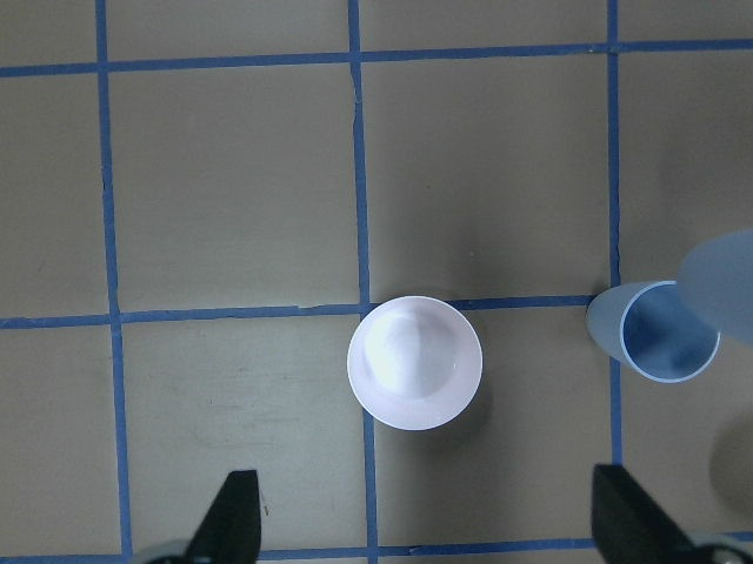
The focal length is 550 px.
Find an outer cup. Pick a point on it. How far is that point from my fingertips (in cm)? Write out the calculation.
Where the fingertips would meet: pixel (422, 479), depth ≈ 16.0 cm
Outer cup: pixel (639, 322), depth ≈ 52.0 cm
Ahead = object depth - fingertip depth = 52.0 - 16.0 = 36.0 cm
Right of the fingertips ≈ 23.5 cm
Down from the fingertips ≈ -2.1 cm
Total distance = sqrt(ahead^2 + right^2 + down^2) = sqrt(36.0^2 + 23.5^2 + (-2.1)^2) = 43.0 cm
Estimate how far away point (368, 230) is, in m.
0.522
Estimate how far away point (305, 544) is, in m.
0.533
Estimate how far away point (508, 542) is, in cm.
53.3
